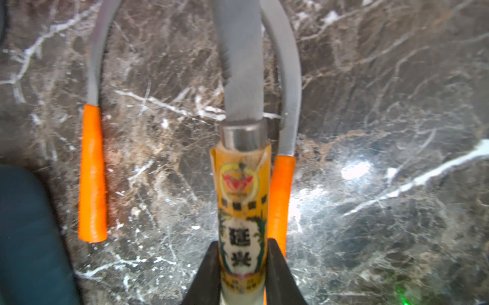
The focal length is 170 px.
Operator: Compute the real length of the orange-handled sickle seen at (x=92, y=204). Use centimetres. Return JSON.
Robot: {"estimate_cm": 14.3}
